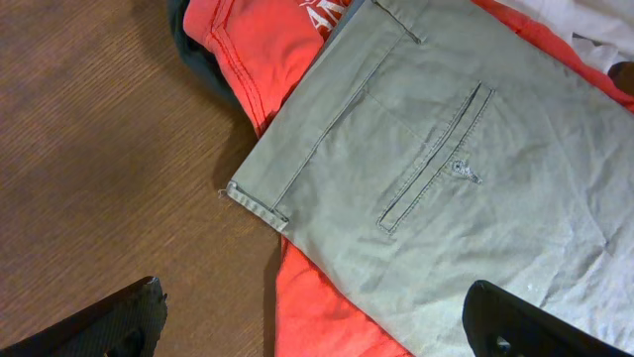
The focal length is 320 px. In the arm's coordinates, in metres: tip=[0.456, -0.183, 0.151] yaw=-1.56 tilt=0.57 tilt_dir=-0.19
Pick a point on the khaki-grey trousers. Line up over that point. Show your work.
Khaki-grey trousers: pixel (437, 170)
Going straight down, the gripper lands at: (288, 248)
Offset right in the image ≈ 0.108 m
Offset up in the image ≈ 0.059 m
Image right, in the arm's axes = (cos(yaw), sin(yaw)) = (cos(-1.56), sin(-1.56)) = (0.011, -1.000)
Image up, in the arm's axes = (-sin(yaw), cos(yaw)) = (1.000, 0.011)
Move = offset right × image right + offset up × image up = 0.108 × (0.011, -1.000) + 0.059 × (1.000, 0.011) = (0.060, -0.107) m
New position = tip + move = (0.456, -0.183) + (0.060, -0.107) = (0.516, -0.290) m
Distance to move = √(0.060² + (-0.107)²) = 0.123 m
Already lined up (within 0.02 m)? 0.123 ≥ 0.02, so no
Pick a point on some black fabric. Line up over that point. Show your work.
Black fabric: pixel (196, 58)
Going straight down, the gripper lands at: (288, 248)
Offset right in the image ≈ -0.065 m
Offset up in the image ≈ 0.128 m
Image right, in the arm's axes = (cos(yaw), sin(yaw)) = (cos(-1.56), sin(-1.56)) = (0.011, -1.000)
Image up, in the arm's axes = (-sin(yaw), cos(yaw)) = (1.000, 0.011)
Move = offset right × image right + offset up × image up = -0.065 × (0.011, -1.000) + 0.128 × (1.000, 0.011) = (0.127, 0.066) m
New position = tip + move = (0.456, -0.183) + (0.127, 0.066) = (0.583, -0.117) m
Distance to move = √(0.127² + 0.066²) = 0.143 m
Already lined up (within 0.02 m)? 0.143 ≥ 0.02, so no
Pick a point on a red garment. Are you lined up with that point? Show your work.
Red garment: pixel (264, 54)
Going straight down, the gripper lands at: (288, 248)
Offset right in the image ≈ -0.020 m
Offset up in the image ≈ 0.130 m
Image right, in the arm's axes = (cos(yaw), sin(yaw)) = (cos(-1.56), sin(-1.56)) = (0.011, -1.000)
Image up, in the arm's axes = (-sin(yaw), cos(yaw)) = (1.000, 0.011)
Move = offset right × image right + offset up × image up = -0.020 × (0.011, -1.000) + 0.130 × (1.000, 0.011) = (0.130, 0.021) m
New position = tip + move = (0.456, -0.183) + (0.130, 0.021) = (0.586, -0.162) m
Distance to move = √(0.130² + 0.021²) = 0.132 m
Lined up (within 0.02 m)? 0.132 ≥ 0.02, so no
